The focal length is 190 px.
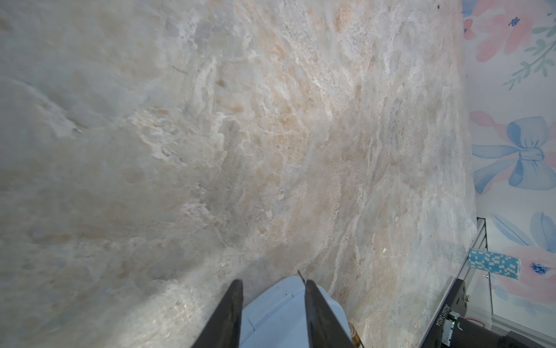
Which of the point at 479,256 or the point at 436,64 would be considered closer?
the point at 436,64

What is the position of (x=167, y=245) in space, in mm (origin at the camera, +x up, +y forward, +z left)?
(-36, 110, 60)

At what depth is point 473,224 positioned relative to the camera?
447 millimetres

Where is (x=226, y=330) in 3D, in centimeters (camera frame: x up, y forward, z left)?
(-4.8, 6.5, 1.6)

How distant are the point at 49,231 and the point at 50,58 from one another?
71 millimetres

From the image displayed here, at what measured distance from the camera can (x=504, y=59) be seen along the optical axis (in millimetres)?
379

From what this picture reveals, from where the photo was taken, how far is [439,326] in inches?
12.54

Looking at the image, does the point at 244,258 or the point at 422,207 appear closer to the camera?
the point at 244,258

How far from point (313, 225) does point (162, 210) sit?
0.116m

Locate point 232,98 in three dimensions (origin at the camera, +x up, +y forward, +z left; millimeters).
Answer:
(49, 129, 28)

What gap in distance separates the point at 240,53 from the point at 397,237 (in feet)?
0.873

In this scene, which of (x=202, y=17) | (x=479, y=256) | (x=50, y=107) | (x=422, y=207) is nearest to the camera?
(x=50, y=107)

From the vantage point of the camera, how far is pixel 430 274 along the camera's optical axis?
0.314 metres

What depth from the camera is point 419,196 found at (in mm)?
285

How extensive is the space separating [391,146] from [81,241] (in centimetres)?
28.7

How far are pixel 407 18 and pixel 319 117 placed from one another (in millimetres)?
220

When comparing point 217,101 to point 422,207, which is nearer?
point 217,101

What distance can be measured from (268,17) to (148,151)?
122mm

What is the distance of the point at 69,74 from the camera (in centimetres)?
8.8

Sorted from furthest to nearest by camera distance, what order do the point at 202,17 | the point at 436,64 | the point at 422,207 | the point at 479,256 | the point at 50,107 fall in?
the point at 479,256
the point at 436,64
the point at 422,207
the point at 202,17
the point at 50,107

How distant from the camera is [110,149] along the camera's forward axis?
0.314 feet

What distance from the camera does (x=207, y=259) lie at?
12.1 centimetres

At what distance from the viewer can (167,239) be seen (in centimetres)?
10.9
